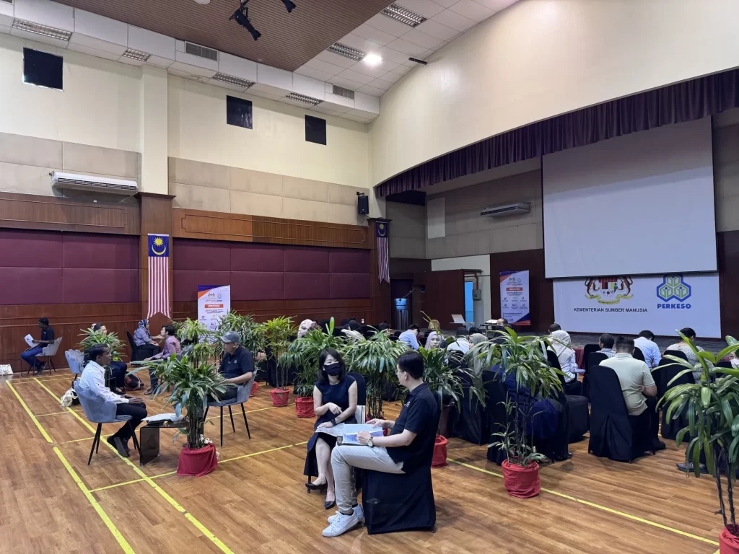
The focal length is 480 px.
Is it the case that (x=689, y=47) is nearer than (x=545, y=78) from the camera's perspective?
Yes

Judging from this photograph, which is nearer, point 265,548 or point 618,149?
point 265,548

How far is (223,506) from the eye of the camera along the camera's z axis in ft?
10.8

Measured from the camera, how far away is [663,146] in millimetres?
9344

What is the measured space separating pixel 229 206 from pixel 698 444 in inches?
441

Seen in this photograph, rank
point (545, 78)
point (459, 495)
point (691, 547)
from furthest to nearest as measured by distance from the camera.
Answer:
point (545, 78)
point (459, 495)
point (691, 547)

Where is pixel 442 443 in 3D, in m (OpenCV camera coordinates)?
(0.61, 1.41, 4.07)

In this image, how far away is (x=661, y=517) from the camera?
3027 millimetres

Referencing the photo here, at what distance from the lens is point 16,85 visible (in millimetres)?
9375

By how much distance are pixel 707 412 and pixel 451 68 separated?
10252 mm

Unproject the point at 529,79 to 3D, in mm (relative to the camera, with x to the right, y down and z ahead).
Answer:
(3032, -3743, 9125)

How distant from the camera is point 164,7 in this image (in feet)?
30.6

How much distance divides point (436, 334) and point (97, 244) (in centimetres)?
790

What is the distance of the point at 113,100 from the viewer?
10453 mm

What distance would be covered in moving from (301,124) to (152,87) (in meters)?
3.88

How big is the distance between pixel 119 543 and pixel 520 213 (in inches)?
472

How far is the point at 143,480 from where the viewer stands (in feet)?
12.5

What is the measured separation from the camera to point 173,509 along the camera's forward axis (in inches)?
128

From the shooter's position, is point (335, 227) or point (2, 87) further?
point (335, 227)

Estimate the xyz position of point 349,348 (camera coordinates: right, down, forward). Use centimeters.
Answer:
(-18, 63, 427)

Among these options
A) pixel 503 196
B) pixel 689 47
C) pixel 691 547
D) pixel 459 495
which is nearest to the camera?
pixel 691 547

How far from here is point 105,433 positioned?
5.16 metres

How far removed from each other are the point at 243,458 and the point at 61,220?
7951 mm
